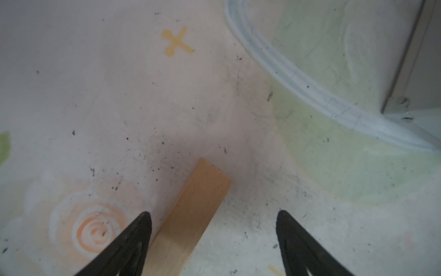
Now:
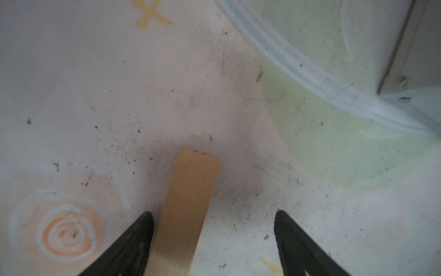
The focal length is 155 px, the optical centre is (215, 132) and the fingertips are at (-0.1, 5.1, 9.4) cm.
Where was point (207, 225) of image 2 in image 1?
[220, 231]
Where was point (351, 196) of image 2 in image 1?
[358, 210]
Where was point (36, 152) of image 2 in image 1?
[77, 159]
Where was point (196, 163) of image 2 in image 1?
[214, 173]
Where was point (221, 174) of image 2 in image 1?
[234, 184]
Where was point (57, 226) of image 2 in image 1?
[89, 225]
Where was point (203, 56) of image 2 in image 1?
[220, 78]
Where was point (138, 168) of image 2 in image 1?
[161, 175]
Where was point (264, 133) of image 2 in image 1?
[274, 147]
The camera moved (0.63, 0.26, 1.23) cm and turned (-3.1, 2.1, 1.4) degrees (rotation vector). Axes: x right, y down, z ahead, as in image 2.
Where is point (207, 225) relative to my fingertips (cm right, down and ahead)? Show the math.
Same point in image 1: (220, 231)
Lens distortion: small
With the camera's turn undone = (220, 231) rotated by (3.1, -2.1, -1.4) degrees = (216, 219)
Shift in x = 216 - 207 = 9 px, too small to triangulate
Depth ≈ 10.5 cm
Right of the camera ≈ -0.5 cm
Down from the camera ≈ 5.9 cm
Offset = (right, down, depth) - fingertips = (-0.5, 5.9, 10.5) - (-0.1, 5.1, 9.4) = (-0.4, 0.8, 1.1) cm
Would the fingertips close on that exact spot? maybe
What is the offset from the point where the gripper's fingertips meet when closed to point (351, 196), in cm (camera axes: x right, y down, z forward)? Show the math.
Same point in image 1: (358, 210)
Lens distortion: small
With the camera's turn undone = (358, 210) rotated by (3.1, -2.1, -1.4) degrees = (346, 194)
Shift in x = 346 - 351 = -5 px, too small to triangulate
Depth ≈ 12.5 cm
Right of the camera ≈ 11.0 cm
Down from the camera ≈ 4.8 cm
Offset = (right, down, depth) - fingertips = (11.0, 4.8, 12.5) - (-0.1, 5.1, 9.4) = (11.1, -0.3, 3.1) cm
Would the fingertips close on that exact spot? no
